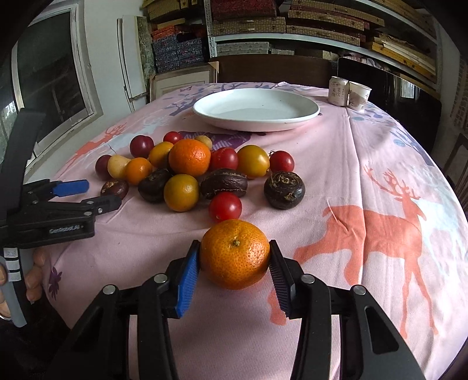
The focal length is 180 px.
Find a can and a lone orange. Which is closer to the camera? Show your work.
Can: at (338, 91), depth ≈ 39.2 cm
Lone orange: at (234, 254), depth ≈ 9.5 cm
Compare the depths: 9.5 < 39.2
Closer: lone orange
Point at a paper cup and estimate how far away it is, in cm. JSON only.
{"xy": [358, 94], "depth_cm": 35.9}
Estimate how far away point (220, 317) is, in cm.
9.6
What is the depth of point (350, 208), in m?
0.156
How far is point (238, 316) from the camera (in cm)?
9.6
